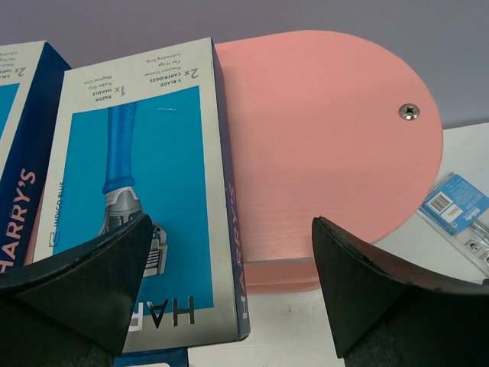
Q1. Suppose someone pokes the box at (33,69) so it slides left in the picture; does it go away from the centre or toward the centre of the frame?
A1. away from the centre

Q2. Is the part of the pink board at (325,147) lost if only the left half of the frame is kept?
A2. yes

